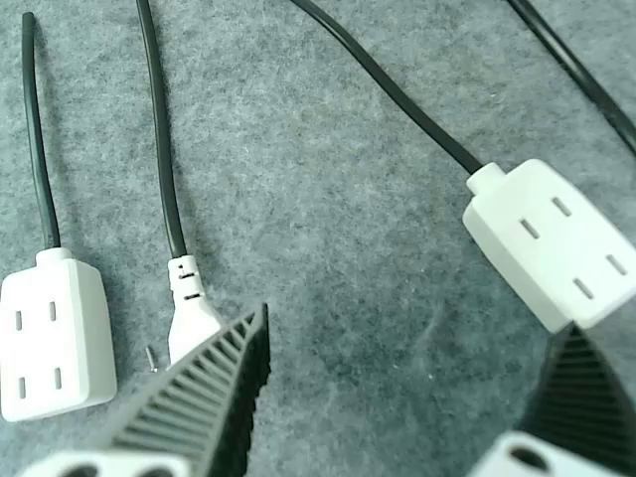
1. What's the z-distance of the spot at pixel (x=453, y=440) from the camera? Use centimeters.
Around 13.0 centimeters
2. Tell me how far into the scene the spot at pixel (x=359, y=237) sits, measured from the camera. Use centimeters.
Around 14.6 centimeters
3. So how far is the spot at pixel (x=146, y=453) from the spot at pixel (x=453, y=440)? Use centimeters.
Around 9.1 centimeters
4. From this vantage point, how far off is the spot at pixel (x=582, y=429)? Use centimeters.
Around 7.8 centimeters
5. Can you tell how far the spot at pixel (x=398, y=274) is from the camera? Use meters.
Around 0.142 meters
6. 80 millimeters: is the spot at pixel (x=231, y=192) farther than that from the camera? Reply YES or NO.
YES
